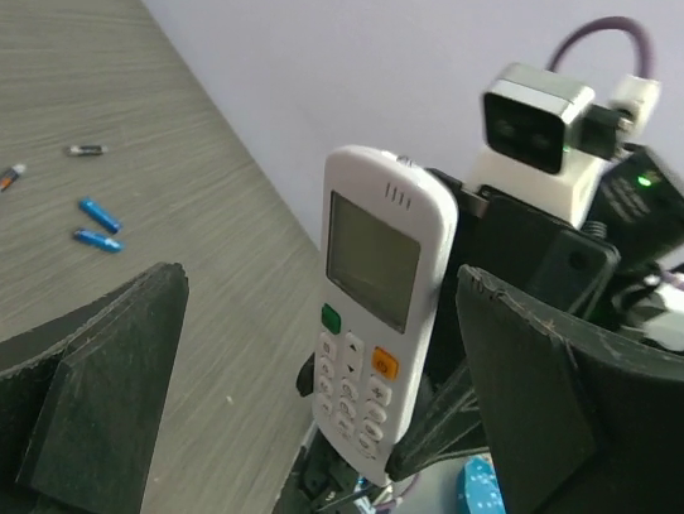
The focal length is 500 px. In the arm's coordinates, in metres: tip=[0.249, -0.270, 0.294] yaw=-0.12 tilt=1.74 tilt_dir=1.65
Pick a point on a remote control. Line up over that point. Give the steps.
Remote control: at (375, 312)
Where the gripper would land: (320, 274)
Offset right in the picture ≈ 0.027 m
Offset up in the picture ≈ 0.003 m
Picture right, in the arm's axes = (cos(yaw), sin(yaw)) = (cos(-0.12), sin(-0.12)) = (0.993, -0.120)
Picture up, in the arm's axes = (-sin(yaw), cos(yaw)) = (0.120, 0.993)
Move = offset right * picture right + offset up * picture up = 0.027 * (0.993, -0.120) + 0.003 * (0.120, 0.993) = (0.027, 0.000) m
Target = tip + move = (0.249, -0.270) + (0.027, 0.000) = (0.276, -0.270) m
Length of the move = sqrt(0.027^2 + 0.000^2) = 0.027 m
Lined up before the move (within 0.02 m)? 0.027 >= 0.02, so no
